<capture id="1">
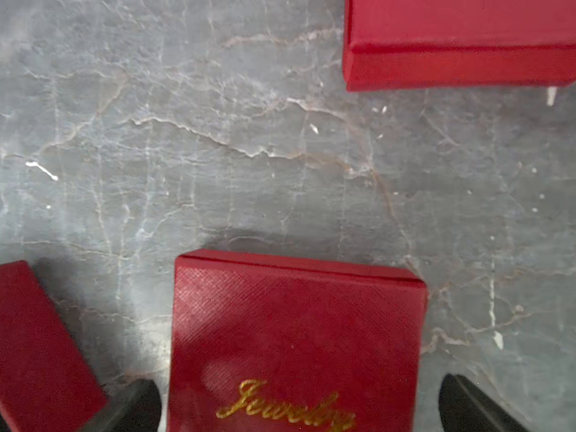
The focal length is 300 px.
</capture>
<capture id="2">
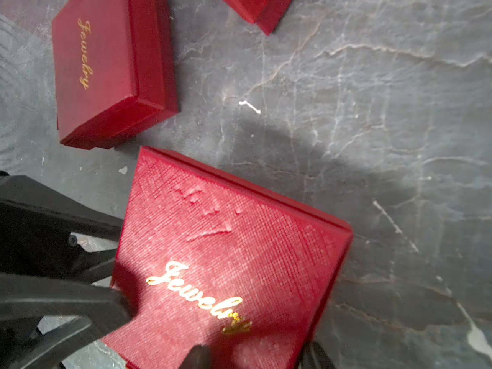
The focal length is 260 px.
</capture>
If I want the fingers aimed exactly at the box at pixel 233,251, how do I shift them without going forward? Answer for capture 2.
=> left: 0.008 m, up: 0.034 m
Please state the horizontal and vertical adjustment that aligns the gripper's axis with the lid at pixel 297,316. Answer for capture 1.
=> left: 0.001 m, up: 0.017 m
